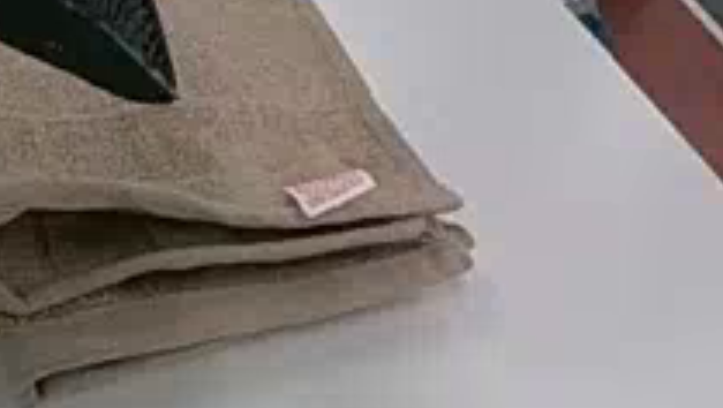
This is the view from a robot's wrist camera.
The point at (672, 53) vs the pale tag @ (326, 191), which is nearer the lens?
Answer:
the pale tag @ (326, 191)
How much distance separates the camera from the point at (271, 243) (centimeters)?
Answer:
26.9 centimeters
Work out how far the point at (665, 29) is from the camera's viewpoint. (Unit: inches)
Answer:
103.8 inches
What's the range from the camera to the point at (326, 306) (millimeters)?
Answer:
265 millimeters
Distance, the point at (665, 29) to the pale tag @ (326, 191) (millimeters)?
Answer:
2661 millimeters
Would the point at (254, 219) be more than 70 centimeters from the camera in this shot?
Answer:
no
